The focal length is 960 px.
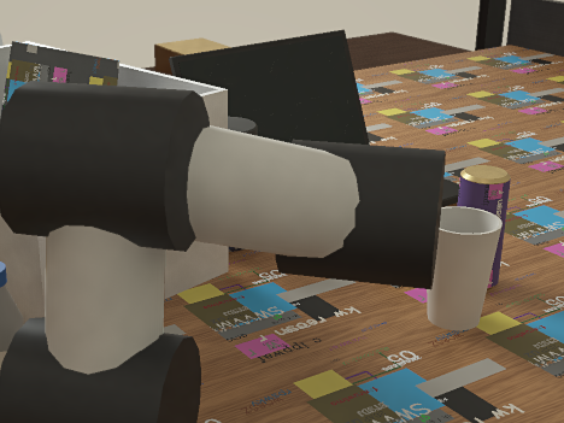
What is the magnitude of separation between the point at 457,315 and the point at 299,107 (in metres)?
0.540

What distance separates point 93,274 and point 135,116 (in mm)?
106

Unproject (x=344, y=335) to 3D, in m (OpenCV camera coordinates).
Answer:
(0.064, 0.128, 0.994)

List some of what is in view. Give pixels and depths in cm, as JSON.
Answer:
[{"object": "cup", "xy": [462, 266], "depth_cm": 97.5}]

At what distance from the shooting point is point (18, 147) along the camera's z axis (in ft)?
1.950

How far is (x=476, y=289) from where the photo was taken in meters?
0.992

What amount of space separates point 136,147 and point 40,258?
0.371 meters

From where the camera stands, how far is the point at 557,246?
48.09 inches

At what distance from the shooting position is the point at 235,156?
0.648m

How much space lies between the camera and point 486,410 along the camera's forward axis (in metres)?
0.873

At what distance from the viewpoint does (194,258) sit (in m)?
1.081

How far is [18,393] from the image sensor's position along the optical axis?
2.052ft

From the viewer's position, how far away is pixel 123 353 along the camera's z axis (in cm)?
62.6

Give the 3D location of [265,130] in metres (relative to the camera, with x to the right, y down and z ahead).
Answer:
(-0.024, -0.118, 1.408)
